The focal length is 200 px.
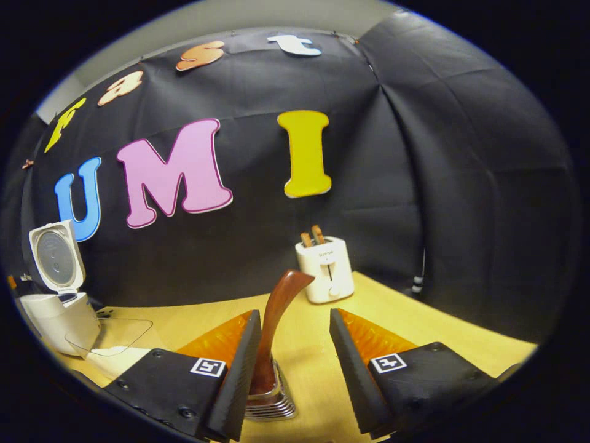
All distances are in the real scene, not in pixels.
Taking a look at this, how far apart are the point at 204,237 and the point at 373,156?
61.4 centimetres

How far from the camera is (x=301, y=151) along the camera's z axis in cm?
56.0

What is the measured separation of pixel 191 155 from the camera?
0.49 meters

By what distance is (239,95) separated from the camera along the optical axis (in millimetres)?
501

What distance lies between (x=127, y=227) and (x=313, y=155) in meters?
0.65

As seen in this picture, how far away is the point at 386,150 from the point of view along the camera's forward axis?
1.929 ft

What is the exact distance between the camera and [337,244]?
1.562 feet

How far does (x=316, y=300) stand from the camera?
1.533 ft

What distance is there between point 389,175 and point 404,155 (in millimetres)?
116

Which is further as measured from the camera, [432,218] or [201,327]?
[432,218]

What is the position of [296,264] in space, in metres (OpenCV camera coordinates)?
(0.006, 0.163, 0.639)

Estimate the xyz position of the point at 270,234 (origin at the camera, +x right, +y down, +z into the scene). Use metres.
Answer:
(-0.076, 0.044, 0.598)

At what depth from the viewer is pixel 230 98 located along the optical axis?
49.7 cm

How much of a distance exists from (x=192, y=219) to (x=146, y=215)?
0.16 m

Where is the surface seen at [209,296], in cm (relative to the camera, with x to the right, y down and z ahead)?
(-29.4, 29.5, 59.5)

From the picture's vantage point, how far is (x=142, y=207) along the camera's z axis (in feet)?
1.55

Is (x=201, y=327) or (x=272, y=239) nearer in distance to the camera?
(x=201, y=327)

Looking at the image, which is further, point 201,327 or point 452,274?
point 452,274

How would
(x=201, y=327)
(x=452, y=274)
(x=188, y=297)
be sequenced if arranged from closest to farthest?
(x=201, y=327)
(x=452, y=274)
(x=188, y=297)

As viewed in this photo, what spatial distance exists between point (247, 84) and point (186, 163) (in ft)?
1.20

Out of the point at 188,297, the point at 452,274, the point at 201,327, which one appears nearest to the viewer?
the point at 201,327

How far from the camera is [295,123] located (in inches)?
21.15

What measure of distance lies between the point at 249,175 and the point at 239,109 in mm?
250
